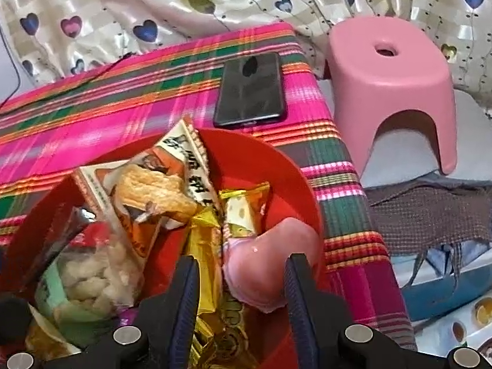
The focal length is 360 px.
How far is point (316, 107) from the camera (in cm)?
35.9
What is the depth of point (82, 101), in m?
0.524
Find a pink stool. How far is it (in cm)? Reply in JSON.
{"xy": [390, 70], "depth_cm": 49.2}
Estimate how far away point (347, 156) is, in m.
0.295
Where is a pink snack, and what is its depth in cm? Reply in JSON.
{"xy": [271, 260], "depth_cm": 16.7}
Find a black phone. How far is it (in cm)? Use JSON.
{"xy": [250, 89], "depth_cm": 40.2}
